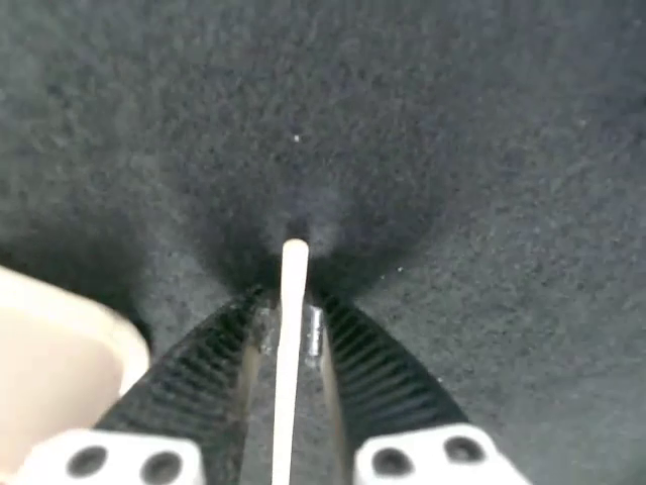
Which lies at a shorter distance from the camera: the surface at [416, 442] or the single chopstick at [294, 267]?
surface at [416, 442]

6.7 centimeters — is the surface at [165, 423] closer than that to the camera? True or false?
False

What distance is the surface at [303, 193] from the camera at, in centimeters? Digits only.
10.3

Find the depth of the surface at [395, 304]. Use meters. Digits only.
0.123

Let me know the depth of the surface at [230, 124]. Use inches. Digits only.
3.7

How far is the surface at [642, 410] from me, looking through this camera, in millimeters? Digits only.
153

